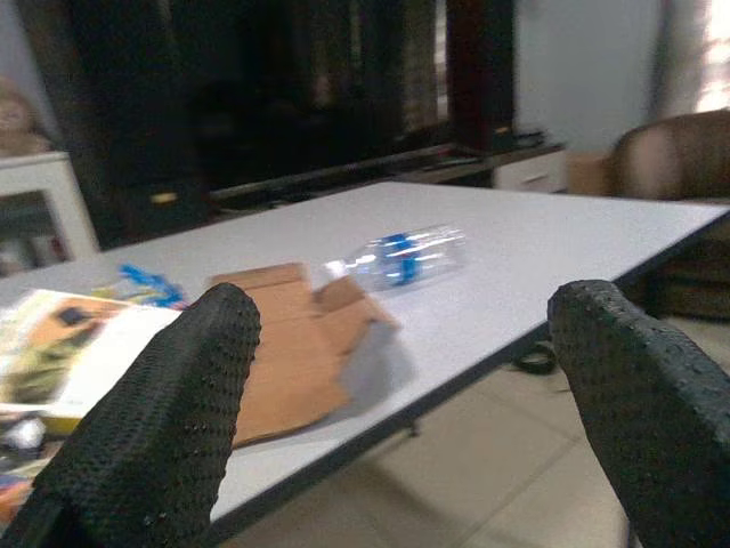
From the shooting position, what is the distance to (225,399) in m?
0.080

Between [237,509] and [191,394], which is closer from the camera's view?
[191,394]

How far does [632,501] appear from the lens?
73 millimetres

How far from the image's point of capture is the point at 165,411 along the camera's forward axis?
0.060 meters

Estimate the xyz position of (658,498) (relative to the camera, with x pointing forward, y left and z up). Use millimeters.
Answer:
(67, -42, -32)

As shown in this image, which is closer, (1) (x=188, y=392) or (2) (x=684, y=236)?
(1) (x=188, y=392)

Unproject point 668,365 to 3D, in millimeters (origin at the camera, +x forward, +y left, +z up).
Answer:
(64, -42, -13)

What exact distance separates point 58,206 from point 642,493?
1.375m

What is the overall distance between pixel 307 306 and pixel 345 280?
0.045 meters

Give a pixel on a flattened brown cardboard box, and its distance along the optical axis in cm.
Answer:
[290,343], 39.3 cm

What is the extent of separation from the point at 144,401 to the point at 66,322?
35.1 cm

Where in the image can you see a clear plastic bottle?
(405,255)

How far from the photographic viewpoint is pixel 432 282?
492 mm

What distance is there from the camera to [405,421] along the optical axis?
1.014 feet

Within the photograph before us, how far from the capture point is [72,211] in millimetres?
1176

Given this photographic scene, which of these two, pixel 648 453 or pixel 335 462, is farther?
pixel 335 462

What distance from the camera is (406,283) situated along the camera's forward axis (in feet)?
1.623

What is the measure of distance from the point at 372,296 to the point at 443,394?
0.172m

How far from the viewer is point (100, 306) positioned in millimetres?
365
